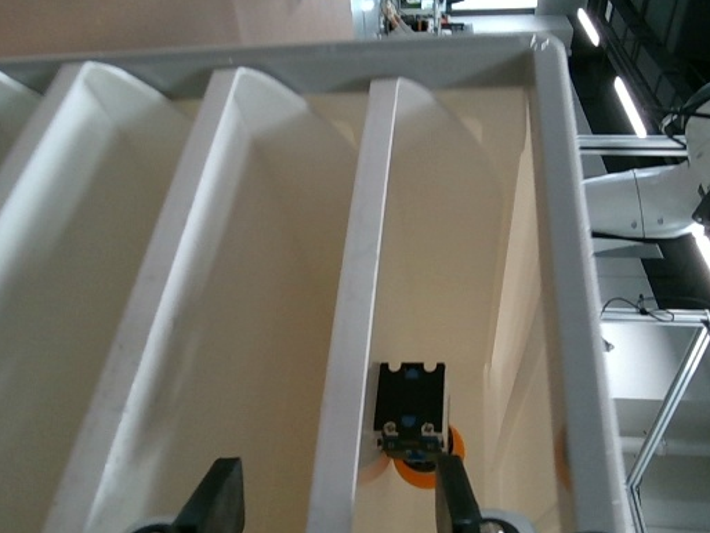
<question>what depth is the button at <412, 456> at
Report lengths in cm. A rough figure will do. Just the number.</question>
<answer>24</answer>
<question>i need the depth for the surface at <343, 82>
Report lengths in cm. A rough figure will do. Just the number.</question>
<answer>24</answer>
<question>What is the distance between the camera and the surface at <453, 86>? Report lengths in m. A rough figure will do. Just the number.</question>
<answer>0.23</answer>
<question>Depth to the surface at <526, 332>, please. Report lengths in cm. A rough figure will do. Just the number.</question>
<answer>26</answer>
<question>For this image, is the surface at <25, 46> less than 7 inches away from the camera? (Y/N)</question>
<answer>N</answer>
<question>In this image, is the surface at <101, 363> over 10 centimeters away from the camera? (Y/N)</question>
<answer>Y</answer>
